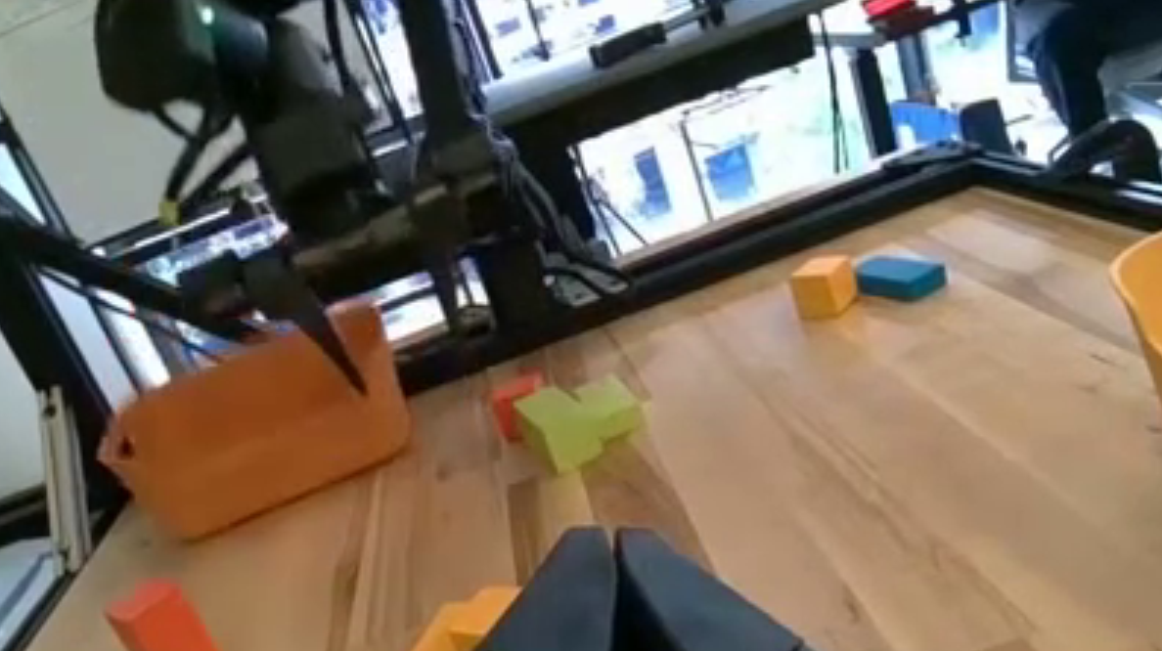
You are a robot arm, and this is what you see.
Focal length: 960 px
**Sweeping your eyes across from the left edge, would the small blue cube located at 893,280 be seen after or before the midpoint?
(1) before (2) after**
(2)

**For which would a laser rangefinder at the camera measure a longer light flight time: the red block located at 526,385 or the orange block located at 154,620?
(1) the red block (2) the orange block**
(1)

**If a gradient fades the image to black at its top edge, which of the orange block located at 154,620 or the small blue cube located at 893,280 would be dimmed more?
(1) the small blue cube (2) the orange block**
(1)

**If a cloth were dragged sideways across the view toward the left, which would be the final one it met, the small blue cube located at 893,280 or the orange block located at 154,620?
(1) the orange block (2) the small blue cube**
(1)

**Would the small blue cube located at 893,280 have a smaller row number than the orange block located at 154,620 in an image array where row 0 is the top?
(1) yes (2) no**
(1)

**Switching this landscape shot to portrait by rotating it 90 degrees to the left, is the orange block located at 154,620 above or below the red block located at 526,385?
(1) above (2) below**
(2)

